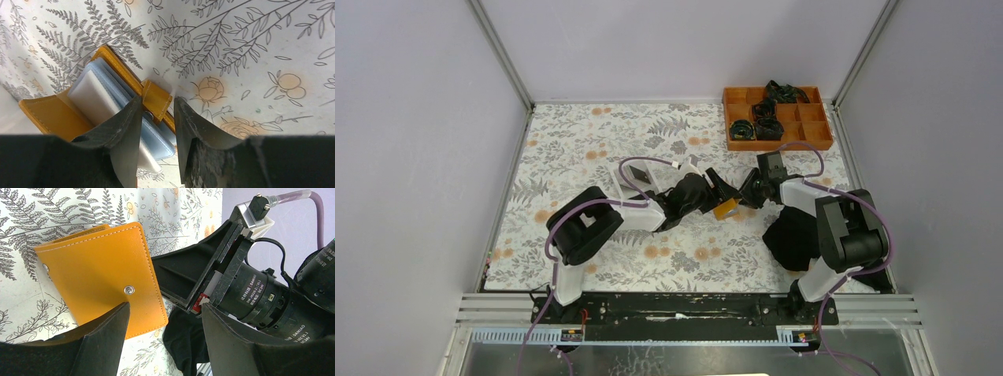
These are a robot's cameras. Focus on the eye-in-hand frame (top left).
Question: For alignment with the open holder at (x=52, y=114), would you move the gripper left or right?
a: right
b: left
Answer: b: left

